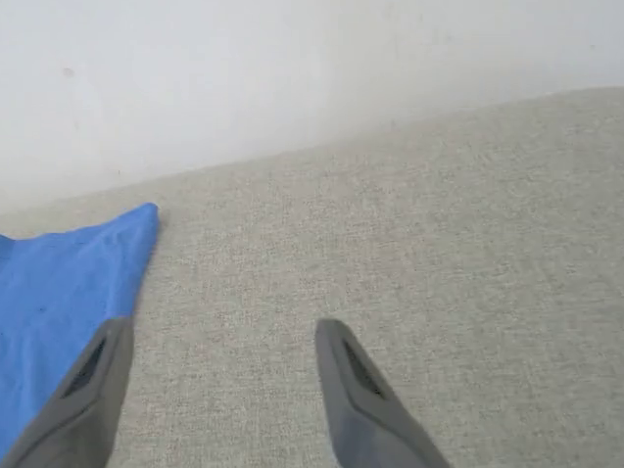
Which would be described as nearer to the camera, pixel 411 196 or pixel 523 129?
pixel 411 196

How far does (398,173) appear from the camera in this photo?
1.002 ft

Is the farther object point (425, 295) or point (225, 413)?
point (425, 295)

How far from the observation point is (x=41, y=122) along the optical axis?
43.5 cm

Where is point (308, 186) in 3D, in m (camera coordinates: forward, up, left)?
(0.310, 0.029, 0.003)

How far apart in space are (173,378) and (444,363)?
0.377 ft

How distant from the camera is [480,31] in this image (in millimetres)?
432

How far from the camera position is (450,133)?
1.102ft

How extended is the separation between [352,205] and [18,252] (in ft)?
0.714

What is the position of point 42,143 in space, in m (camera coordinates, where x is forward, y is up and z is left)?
(0.449, 0.090, 0.259)

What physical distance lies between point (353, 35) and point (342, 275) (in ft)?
0.826

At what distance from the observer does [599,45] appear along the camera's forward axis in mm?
451

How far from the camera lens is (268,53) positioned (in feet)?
1.383

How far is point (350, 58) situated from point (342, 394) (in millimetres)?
387

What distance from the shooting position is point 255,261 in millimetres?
258

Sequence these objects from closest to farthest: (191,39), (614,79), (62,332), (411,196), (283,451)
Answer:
(283,451)
(62,332)
(411,196)
(191,39)
(614,79)

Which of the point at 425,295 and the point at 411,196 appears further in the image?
the point at 411,196

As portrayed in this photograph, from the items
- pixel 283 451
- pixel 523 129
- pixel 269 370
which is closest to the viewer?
pixel 283 451

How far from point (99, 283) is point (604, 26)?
0.432 meters

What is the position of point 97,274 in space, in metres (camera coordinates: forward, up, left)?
(0.261, -0.022, 0.122)

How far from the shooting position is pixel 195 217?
30.0cm

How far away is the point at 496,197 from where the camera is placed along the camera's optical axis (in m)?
0.276

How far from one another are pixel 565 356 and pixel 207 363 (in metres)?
0.145
